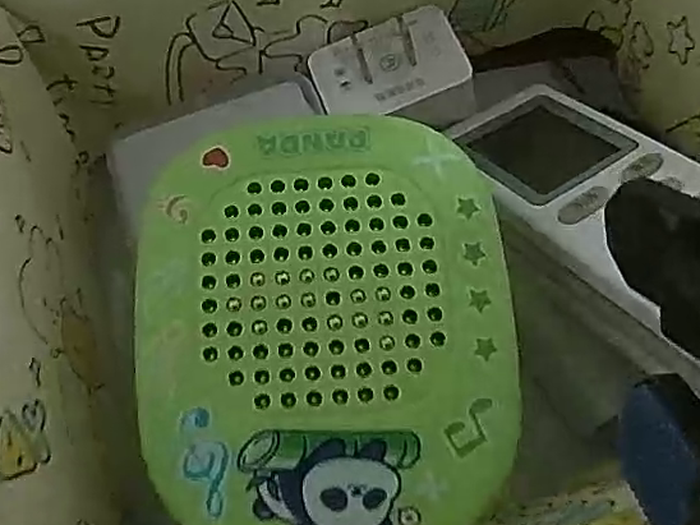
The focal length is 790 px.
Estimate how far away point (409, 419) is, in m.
0.137
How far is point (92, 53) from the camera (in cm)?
18.9
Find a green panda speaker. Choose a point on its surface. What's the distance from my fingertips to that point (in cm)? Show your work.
Where the fingertips would meet: at (297, 350), depth ≈ 13.1 cm
Green panda speaker: at (331, 316), depth ≈ 14.6 cm
Ahead = object depth − fingertip depth = 14.6 − 13.1 = 1.5 cm
Right of the fingertips ≈ 0.6 cm
Down from the fingertips ≈ -0.3 cm
Straight-line distance = √(ahead² + right² + down²) = √(1.5² + 0.6² + (-0.3)²) = 1.6 cm
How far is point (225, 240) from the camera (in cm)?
15.4
